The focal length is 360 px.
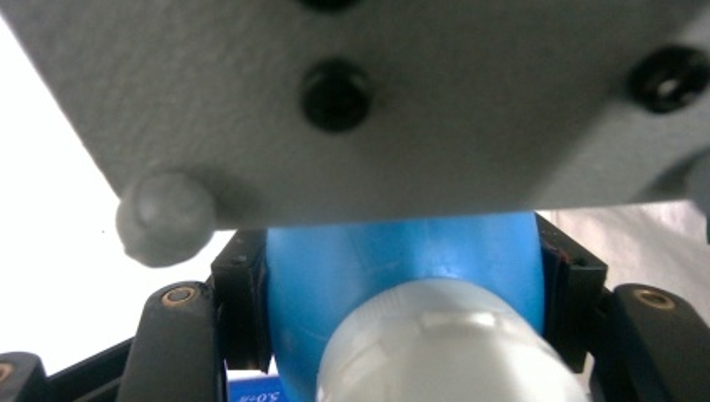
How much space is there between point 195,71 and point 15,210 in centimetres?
34.9

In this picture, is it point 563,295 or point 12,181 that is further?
point 12,181

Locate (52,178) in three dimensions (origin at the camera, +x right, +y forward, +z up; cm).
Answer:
(-23.7, 28.2, 1.8)

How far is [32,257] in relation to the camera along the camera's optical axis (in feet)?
0.95

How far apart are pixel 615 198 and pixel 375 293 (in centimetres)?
4.0

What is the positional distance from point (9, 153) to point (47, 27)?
0.34 m

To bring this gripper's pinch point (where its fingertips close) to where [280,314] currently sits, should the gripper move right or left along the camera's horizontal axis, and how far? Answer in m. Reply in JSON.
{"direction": "left", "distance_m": 0.025}

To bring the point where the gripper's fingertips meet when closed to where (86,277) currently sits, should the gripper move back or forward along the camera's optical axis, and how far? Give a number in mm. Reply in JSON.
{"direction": "forward", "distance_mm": 183}

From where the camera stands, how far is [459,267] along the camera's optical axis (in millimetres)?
67

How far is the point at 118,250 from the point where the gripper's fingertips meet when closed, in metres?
0.28

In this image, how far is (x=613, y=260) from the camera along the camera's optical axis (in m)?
0.36

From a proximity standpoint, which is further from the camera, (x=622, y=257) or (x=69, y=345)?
(x=622, y=257)

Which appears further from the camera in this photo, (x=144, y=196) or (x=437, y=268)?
(x=437, y=268)

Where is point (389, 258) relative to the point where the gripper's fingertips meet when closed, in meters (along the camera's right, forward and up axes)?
(-0.003, -0.048, -0.003)

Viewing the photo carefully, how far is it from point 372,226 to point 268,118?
30 mm

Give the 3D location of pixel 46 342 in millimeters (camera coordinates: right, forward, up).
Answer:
(-258, 301, -118)

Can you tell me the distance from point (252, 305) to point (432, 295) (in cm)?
3.8

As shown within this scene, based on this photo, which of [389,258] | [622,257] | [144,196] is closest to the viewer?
[144,196]

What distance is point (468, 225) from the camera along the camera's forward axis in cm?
6.8

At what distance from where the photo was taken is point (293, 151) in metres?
0.04

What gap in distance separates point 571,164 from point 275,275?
5.7 cm

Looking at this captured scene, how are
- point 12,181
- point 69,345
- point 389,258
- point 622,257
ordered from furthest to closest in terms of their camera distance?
point 622,257
point 69,345
point 12,181
point 389,258

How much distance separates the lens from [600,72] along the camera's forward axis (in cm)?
4.0

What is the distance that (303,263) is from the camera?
7.1 cm

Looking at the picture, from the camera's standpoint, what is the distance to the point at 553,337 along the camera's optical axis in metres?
0.08

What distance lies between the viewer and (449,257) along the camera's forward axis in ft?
0.22

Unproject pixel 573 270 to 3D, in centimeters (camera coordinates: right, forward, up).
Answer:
(4.5, 7.5, -1.4)
